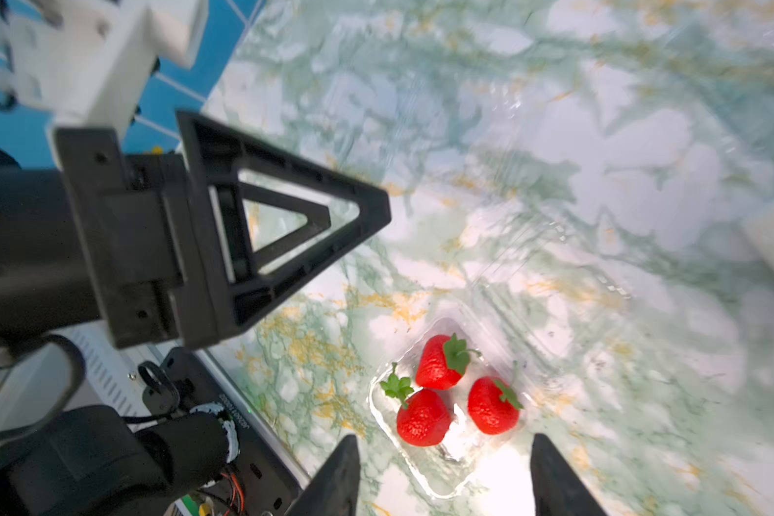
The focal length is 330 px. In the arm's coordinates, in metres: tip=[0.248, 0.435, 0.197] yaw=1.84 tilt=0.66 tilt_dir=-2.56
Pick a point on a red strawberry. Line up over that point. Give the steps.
Red strawberry: at (494, 405)
Going straight down, the gripper lands at: (487, 368)
Offset right in the picture ≈ 0.007 m
Offset up in the picture ≈ -0.021 m
Picture right, in the arm's axes = (cos(yaw), sin(yaw)) = (cos(1.84), sin(1.84)) = (-0.266, 0.964)
Picture up, in the arm's axes = (-sin(yaw), cos(yaw)) = (-0.964, -0.266)
Move = offset right × picture right + offset up × picture up = 0.007 × (-0.266, 0.964) + (-0.021) × (-0.964, -0.266) = (0.018, 0.012) m
Goal = tip + move = (0.248, 0.435) + (0.018, 0.012) = (0.266, 0.447) m
Distance to move = √(0.018² + 0.012²) = 0.022 m
Lined up before the move (within 0.02 m)? 0.022 ≥ 0.02, so no
